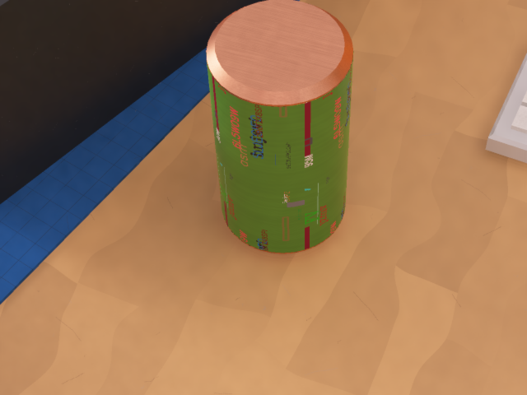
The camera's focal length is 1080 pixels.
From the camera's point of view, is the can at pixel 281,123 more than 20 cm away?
yes
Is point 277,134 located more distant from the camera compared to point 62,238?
no
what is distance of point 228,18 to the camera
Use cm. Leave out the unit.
49
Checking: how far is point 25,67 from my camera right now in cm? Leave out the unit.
54
